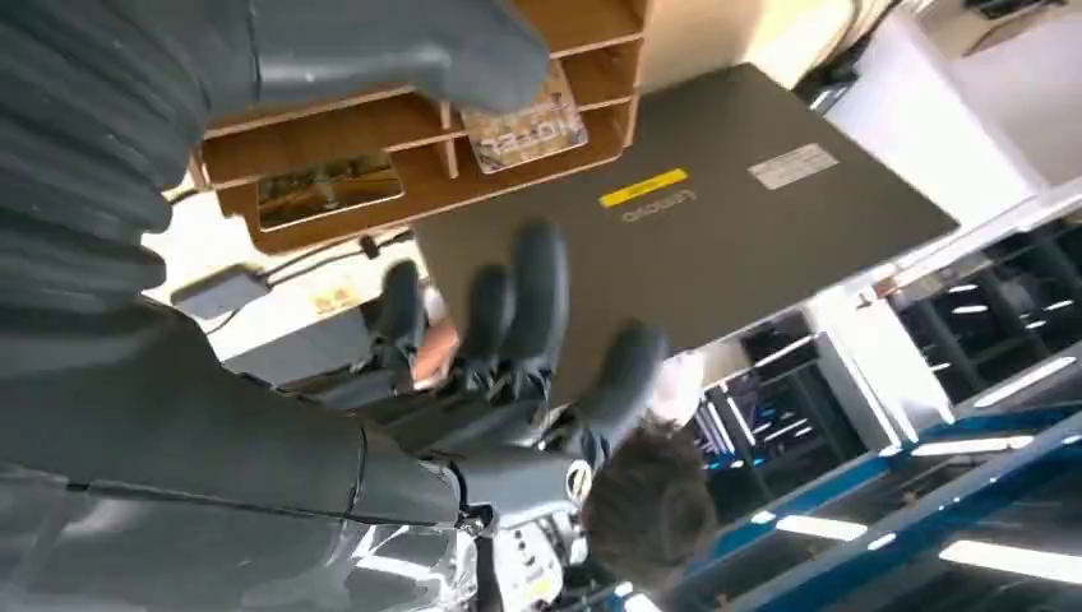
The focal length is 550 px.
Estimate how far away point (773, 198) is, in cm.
42.0
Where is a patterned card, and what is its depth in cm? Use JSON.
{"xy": [519, 137], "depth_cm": 25.8}
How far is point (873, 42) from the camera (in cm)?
56.8
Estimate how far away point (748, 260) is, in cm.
38.7
